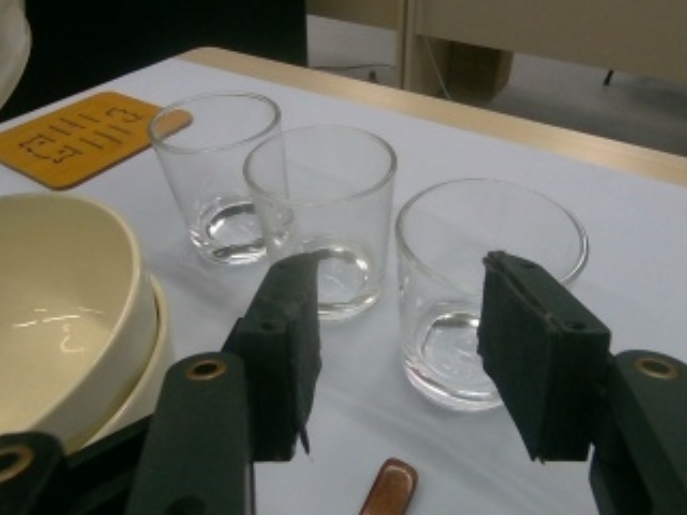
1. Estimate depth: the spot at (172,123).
The spot at (172,123) has a depth from the camera of 278 millimeters.
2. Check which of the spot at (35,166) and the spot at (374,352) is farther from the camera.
Of the spot at (35,166) and the spot at (374,352), the one farther from the camera is the spot at (35,166).
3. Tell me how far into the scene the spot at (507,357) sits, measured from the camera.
The camera is separated from the spot at (507,357) by 87 millimeters.
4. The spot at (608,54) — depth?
The image puts the spot at (608,54) at a depth of 1374 millimeters.
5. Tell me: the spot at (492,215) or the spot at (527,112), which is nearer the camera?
Between the spot at (492,215) and the spot at (527,112), the one closer to the camera is the spot at (492,215).
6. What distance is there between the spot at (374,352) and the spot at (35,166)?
In the real scene, the spot at (374,352) and the spot at (35,166) are separated by 335 millimeters, point to point.
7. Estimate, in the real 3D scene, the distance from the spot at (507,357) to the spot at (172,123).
Measured in 3D, the distance from the spot at (507,357) to the spot at (172,123) is 252 millimeters.
